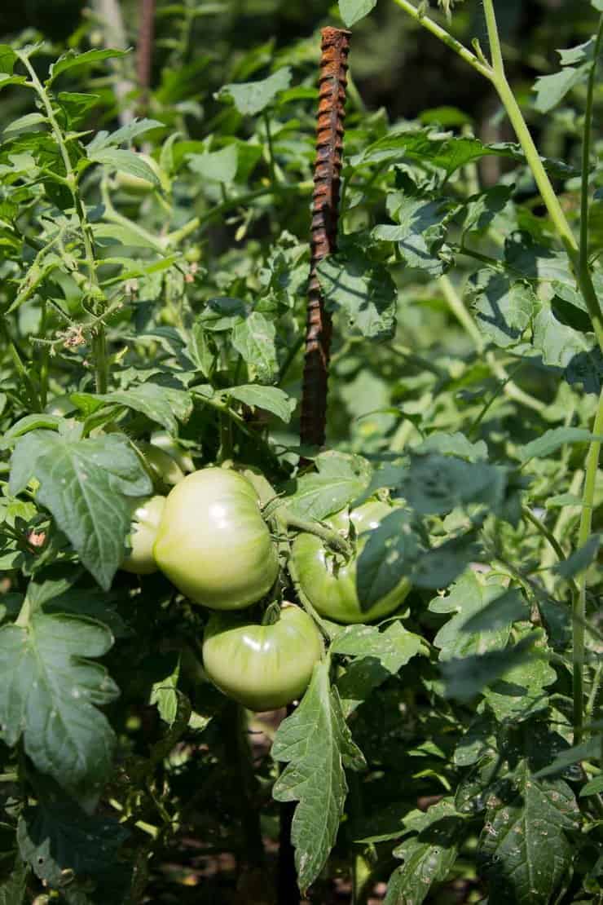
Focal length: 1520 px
Input: Could a parallel gripper set to 0.08 m close around the unripe tomato cluster @ 247,571?
Output: no
Input: the large green tomato @ 217,540 broader than 0.03 m
Output: yes
Input: How much is the width of the rusty rebar stake @ 324,230? (in m) Leave out the unit.
Output: 0.014
